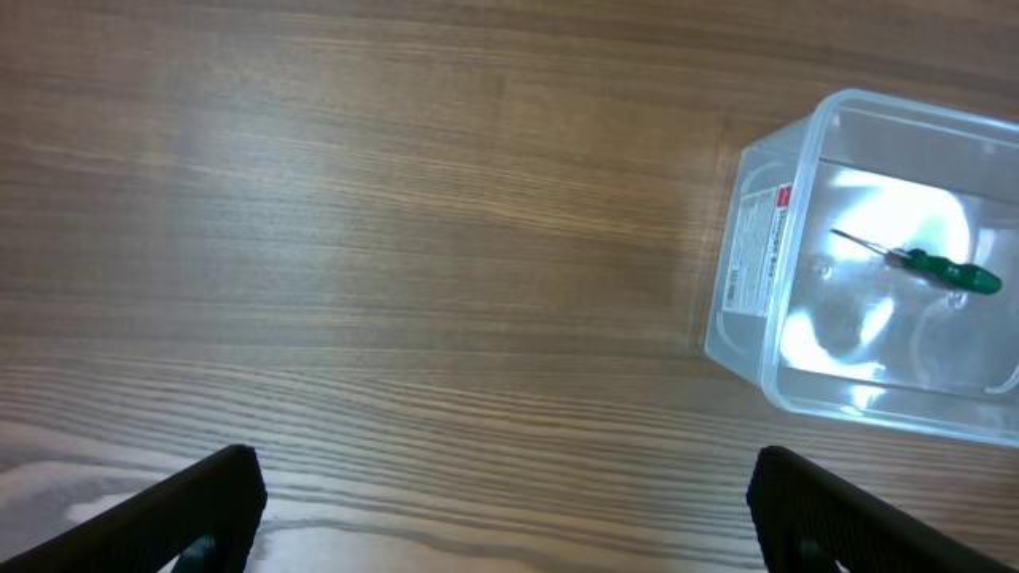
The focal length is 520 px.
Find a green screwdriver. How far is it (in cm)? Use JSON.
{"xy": [967, 277], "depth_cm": 39.9}
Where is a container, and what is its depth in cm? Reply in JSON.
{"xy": [871, 347], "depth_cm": 40.3}
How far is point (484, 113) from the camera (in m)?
0.360
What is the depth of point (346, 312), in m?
0.359
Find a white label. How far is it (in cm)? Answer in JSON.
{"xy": [761, 215], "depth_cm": 33.3}
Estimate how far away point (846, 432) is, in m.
0.406
